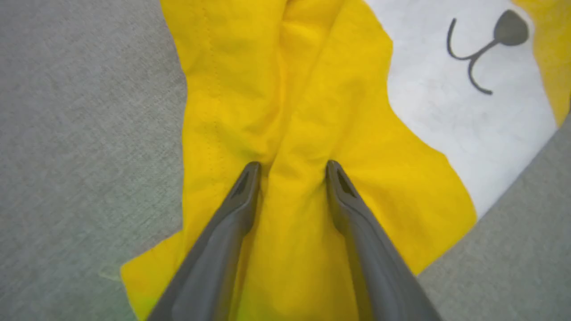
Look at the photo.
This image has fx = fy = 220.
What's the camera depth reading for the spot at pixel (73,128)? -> Measured from the camera, the spot at pixel (73,128) is 9.0 centimeters away.
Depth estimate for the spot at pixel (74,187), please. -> From where the picture was taken, the spot at pixel (74,187) is about 8.4 centimeters away.
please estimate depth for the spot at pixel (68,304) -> Measured from the camera, the spot at pixel (68,304) is 7.6 centimeters away.
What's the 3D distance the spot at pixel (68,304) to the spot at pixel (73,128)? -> The 3D distance between the spot at pixel (68,304) and the spot at pixel (73,128) comes to 7.0 centimeters.
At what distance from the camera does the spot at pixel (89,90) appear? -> Relative to the camera, the spot at pixel (89,90) sits at a depth of 9.4 centimeters.
